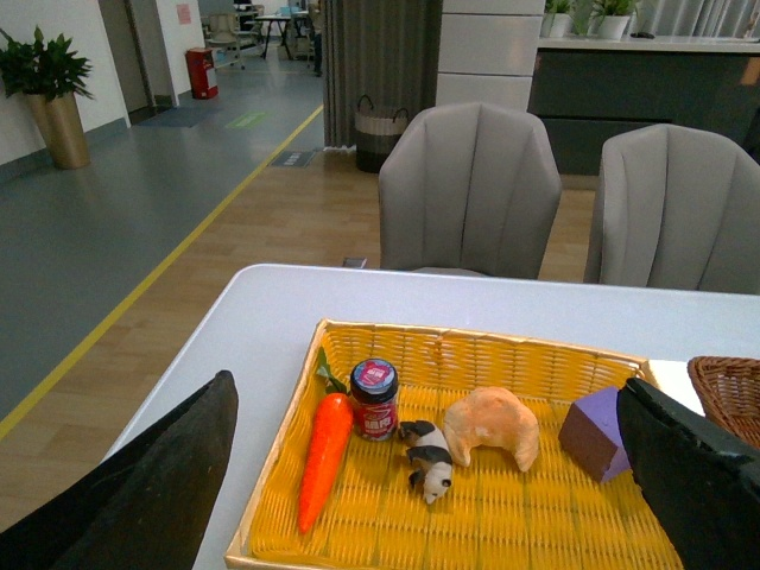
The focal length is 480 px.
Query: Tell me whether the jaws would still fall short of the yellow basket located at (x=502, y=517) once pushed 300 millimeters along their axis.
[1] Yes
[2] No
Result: [2] No
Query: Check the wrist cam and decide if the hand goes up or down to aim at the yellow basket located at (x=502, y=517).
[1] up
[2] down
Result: [2] down
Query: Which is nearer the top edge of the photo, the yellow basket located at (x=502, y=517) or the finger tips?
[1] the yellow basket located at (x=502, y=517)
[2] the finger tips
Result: [2] the finger tips
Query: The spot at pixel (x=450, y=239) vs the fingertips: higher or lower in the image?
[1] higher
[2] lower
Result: [1] higher
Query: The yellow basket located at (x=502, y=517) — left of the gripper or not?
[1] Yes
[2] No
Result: [2] No
